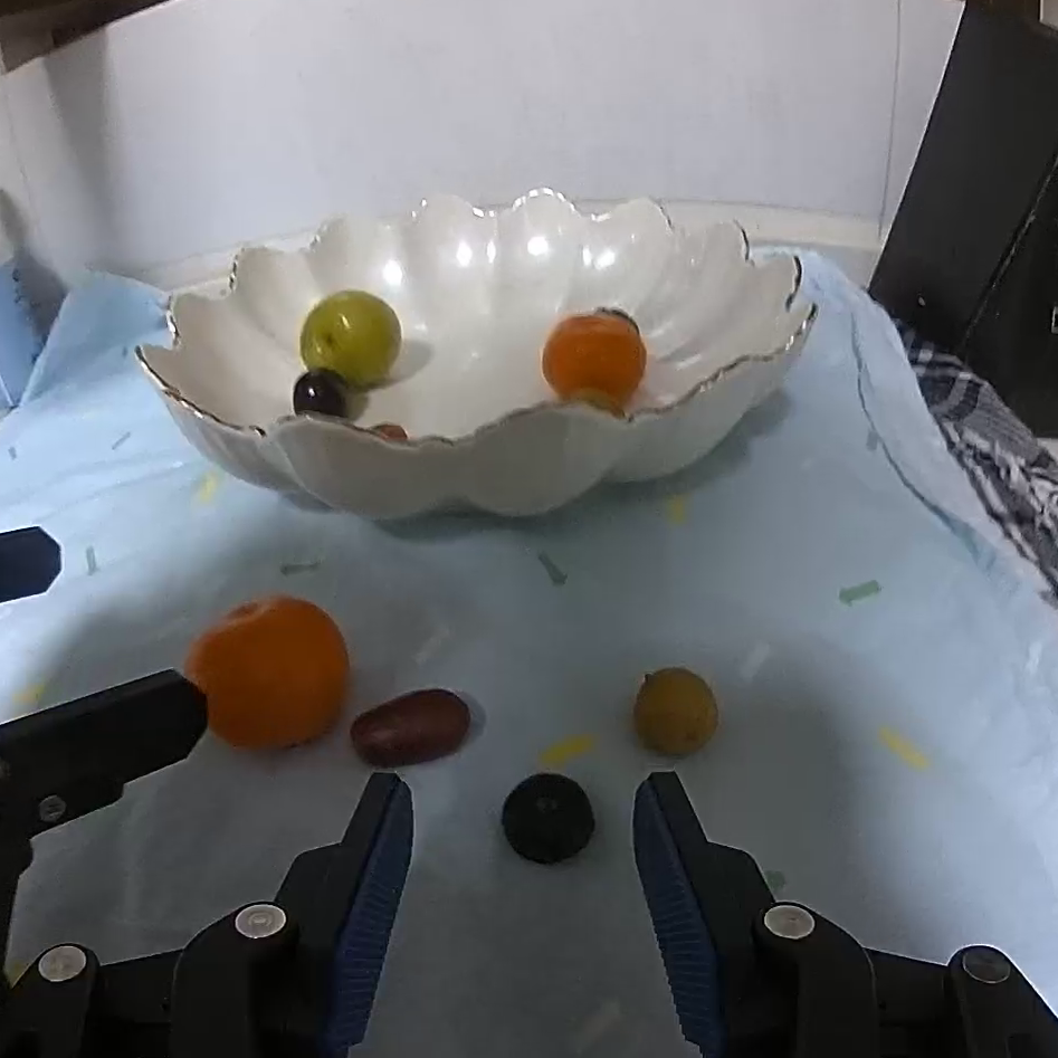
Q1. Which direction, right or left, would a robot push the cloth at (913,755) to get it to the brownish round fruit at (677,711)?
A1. left

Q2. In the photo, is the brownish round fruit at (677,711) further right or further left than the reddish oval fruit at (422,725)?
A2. right

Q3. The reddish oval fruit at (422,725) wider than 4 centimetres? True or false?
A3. False.

